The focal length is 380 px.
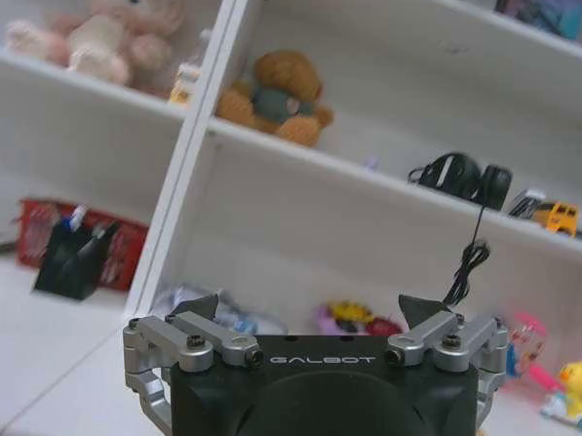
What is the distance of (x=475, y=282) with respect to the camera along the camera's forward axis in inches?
36.84

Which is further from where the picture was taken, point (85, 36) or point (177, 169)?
point (85, 36)

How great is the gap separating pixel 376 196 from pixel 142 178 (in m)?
0.523

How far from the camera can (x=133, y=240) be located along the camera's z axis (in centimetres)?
68.4

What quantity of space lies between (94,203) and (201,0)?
51.8 centimetres

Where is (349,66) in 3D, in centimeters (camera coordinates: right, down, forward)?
(13.8, -35.8, 89.7)

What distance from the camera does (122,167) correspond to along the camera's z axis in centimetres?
84.7

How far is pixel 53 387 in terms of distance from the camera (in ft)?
1.174

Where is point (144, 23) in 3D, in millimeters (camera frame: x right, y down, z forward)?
(-289, -385, 748)

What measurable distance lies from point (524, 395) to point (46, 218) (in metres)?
1.043

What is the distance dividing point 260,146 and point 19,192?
0.571 m

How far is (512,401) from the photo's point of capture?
0.770 metres

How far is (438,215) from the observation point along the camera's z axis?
835 millimetres

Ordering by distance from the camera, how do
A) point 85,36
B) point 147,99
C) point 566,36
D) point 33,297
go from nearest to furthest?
1. point 33,297
2. point 147,99
3. point 85,36
4. point 566,36

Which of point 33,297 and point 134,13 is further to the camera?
point 134,13

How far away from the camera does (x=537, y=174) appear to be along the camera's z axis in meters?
0.950

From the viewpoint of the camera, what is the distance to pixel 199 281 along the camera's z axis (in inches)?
34.43

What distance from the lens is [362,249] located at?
906mm

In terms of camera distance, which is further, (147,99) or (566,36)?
(566,36)

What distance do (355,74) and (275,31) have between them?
0.211m

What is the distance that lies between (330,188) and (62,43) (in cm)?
60.2

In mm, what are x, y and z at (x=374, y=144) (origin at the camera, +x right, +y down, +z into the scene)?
(200, -175, 910)

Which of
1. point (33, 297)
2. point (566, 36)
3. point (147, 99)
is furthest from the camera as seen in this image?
point (566, 36)
